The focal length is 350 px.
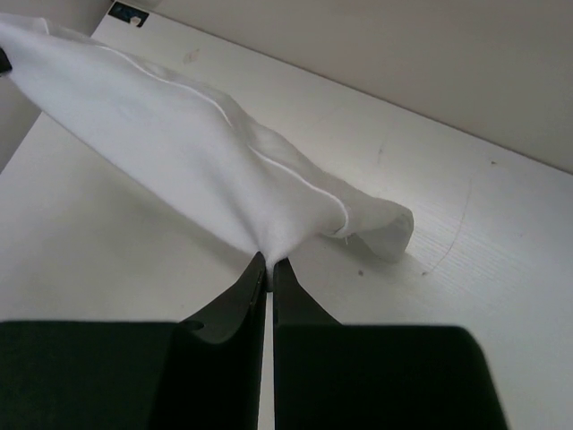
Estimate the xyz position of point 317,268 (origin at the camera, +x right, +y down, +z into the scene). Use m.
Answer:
(0.040, 0.062, 0.454)

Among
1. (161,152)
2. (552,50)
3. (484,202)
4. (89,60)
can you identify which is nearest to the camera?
(161,152)

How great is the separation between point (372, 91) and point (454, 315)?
30.0 cm

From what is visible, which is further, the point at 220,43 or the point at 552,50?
the point at 220,43

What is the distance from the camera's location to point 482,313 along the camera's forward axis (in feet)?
1.260

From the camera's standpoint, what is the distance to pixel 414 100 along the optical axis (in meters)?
0.429

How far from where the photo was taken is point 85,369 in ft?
0.101

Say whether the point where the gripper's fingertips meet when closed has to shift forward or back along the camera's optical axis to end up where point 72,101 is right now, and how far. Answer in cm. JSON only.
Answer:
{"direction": "forward", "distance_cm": 7.5}

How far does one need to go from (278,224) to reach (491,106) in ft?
1.049

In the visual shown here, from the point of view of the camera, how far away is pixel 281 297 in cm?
9.5

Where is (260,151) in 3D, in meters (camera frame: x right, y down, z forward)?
(-0.014, -0.038, 0.193)

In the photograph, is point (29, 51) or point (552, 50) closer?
point (29, 51)

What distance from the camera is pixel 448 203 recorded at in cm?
42.2

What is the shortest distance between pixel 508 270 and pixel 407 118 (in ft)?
0.729

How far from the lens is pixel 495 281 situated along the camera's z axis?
387 millimetres

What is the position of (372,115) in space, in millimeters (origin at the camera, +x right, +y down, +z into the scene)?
(118, -144, 478)

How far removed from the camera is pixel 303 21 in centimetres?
40.8

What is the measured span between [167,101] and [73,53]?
0.269 ft

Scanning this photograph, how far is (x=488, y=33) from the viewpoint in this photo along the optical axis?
278 millimetres

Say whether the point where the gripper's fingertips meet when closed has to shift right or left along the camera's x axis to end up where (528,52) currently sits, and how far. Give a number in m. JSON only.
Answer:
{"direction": "right", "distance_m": 0.197}

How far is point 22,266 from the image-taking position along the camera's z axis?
0.622m

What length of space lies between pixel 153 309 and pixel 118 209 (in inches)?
7.25

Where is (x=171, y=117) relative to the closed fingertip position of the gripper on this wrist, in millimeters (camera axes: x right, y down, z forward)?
(-60, -76, 53)

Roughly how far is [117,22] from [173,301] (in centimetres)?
57.9

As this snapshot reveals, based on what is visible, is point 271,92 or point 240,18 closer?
point 240,18

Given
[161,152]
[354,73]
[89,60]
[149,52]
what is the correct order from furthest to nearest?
[149,52]
[354,73]
[89,60]
[161,152]

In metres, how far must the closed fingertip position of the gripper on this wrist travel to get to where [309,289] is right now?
0.312
